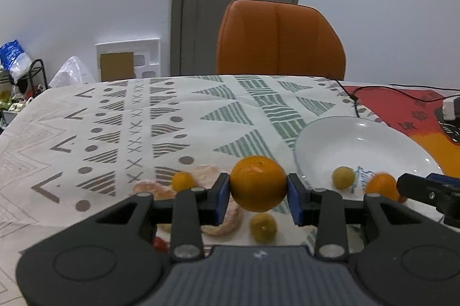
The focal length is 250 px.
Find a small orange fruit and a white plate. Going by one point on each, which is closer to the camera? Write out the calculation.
Small orange fruit: pixel (182, 181), depth ≈ 23.5 cm
White plate: pixel (388, 141), depth ≈ 32.9 cm
Comparison: 23.5 < 32.9
Closer to the camera: small orange fruit
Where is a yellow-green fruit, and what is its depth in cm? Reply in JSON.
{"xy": [263, 227], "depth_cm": 19.7}
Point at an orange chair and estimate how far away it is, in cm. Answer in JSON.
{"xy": [279, 38], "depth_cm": 81.1}
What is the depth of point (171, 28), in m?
1.49
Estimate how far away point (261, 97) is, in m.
0.44
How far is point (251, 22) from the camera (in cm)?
72.8
